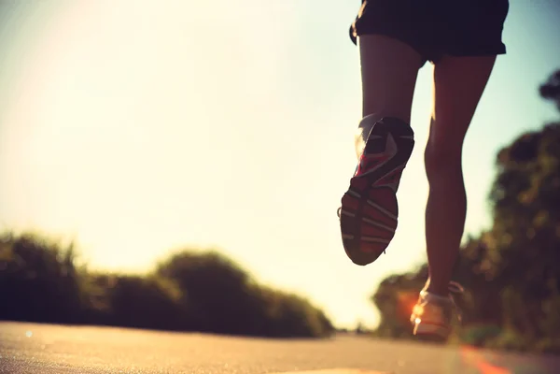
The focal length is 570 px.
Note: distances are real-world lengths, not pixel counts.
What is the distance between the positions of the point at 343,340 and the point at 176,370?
11.9 m

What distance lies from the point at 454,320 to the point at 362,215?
930 mm

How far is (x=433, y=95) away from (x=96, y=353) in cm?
182

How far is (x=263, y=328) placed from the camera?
1038 centimetres

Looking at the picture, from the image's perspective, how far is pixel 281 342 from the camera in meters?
7.46

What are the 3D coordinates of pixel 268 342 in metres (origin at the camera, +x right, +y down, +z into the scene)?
(-0.14, 1.86, 6.78)

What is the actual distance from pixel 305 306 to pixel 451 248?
11.4 m

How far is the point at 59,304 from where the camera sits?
6.16m

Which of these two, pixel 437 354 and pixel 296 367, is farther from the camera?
pixel 437 354

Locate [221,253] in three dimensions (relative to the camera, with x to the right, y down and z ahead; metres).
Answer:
(-1.03, 1.18, 10.04)

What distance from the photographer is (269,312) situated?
1069cm

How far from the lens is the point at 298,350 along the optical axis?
5.58m

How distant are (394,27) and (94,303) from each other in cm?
556

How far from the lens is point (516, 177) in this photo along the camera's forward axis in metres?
20.8

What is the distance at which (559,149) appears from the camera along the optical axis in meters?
17.0

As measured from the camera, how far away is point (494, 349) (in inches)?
846

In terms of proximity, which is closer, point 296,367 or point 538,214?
point 296,367

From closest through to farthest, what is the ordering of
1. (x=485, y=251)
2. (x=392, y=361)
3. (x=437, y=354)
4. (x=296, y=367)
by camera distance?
(x=296, y=367) < (x=392, y=361) < (x=437, y=354) < (x=485, y=251)

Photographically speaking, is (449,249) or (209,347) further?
(209,347)

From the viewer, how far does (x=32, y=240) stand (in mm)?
6605

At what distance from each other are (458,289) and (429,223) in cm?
35

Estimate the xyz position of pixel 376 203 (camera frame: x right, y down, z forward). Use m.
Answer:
(0.28, 0.05, 1.65)

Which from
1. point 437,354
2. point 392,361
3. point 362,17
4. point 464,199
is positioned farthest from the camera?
point 437,354
